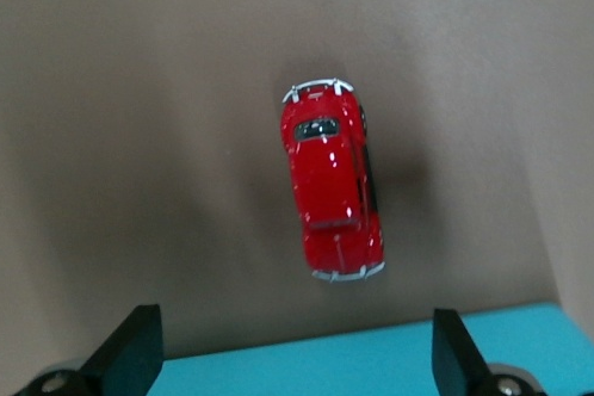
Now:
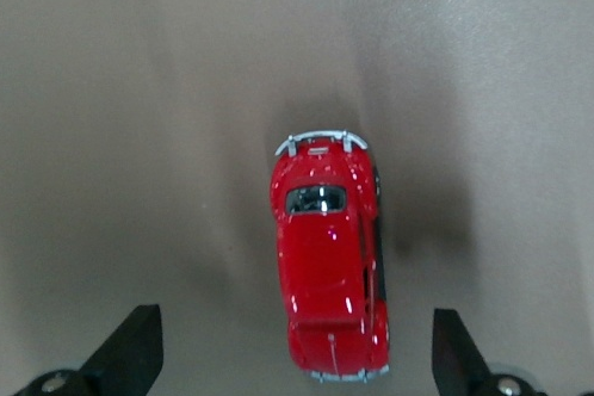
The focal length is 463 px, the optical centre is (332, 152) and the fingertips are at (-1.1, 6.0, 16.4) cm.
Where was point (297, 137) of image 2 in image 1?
[298, 87]
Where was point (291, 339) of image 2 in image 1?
[306, 246]
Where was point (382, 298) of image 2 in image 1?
[374, 210]
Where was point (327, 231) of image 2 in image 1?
[327, 153]
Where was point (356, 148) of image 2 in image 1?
[344, 91]
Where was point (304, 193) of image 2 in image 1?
[307, 128]
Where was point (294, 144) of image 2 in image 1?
[296, 92]
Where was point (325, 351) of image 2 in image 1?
[333, 250]
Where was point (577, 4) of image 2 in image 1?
out of view
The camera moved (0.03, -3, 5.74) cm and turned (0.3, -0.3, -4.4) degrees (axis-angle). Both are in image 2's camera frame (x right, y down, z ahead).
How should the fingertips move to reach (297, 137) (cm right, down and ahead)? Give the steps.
In image 1: (298, 87)
Lens distortion: small
Without the rotation = (298, 87) rotated by (-0.3, 0.3, 4.4) degrees = (305, 87)
Parallax in y = 87 − 137 = -50 px
Pixels from centre = 87 − 152 = -65 px
Depth = (focal length × move down − pixels from centre × move ahead) ÷ parallax = (463 × (-3) − (-65) × 5.74) ÷ (-50) = (-1389 − (-373.1)) ÷ (-50) = -1015.9 ÷ (-50) = 20.3 cm
Right of the camera = (x − centre x) × depth ÷ focal length = (297 − 332) × 20.3 ÷ 463 = -1.5 cm
Down from the camera = (y − centre y) × depth ÷ focal length = (137 − 152) × 20.3 ÷ 463 = -0.7 cm
From the fingertips = (right, down, depth) − fingertips = (-1.5, -0.7, 20.3) − (-1.1, 6.0, 16.4) = (-0.4, -6.7, 3.9) cm
Between the fingers? no
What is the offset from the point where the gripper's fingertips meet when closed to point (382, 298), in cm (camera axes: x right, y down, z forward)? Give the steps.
In image 1: (374, 210)
Lens distortion: small
Without the rotation = (374, 210) rotated by (-0.3, 0.3, 4.4) degrees = (372, 216)
Parallax in y = 216 − 298 = -82 px
Pixels from centre = 216 − 152 = 64 px
Depth = (focal length × move down − pixels from centre × move ahead) ÷ parallax = (463 × (-3) − 64 × 5.74) ÷ (-82) = (-1389 − 367.36) ÷ (-82) = -1756.36 ÷ (-82) = 21.4 cm
Right of the camera = (x − centre x) × depth ÷ focal length = (382 − 332) × 21.4 ÷ 463 = 2.3 cm
Down from the camera = (y − centre y) × depth ÷ focal length = (298 − 152) × 21.4 ÷ 463 = 6.7 cm
From the fingertips = (right, down, depth) − fingertips = (2.3, 6.7, 21.4) − (-1.1, 6.0, 16.4) = (3.4, 0.7, 5.0) cm
Between the fingers? no
